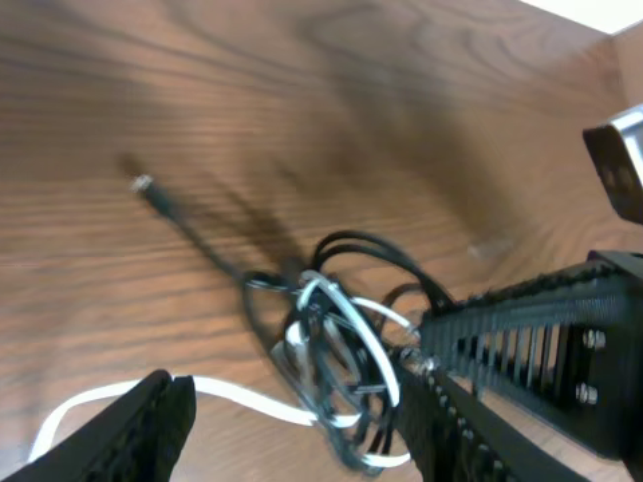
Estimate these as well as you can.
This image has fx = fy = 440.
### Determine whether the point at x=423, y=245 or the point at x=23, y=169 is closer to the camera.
the point at x=23, y=169

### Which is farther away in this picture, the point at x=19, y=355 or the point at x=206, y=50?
the point at x=206, y=50

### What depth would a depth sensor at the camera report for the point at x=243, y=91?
~11.8 inches

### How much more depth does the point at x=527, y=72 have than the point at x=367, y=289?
~8.7 inches

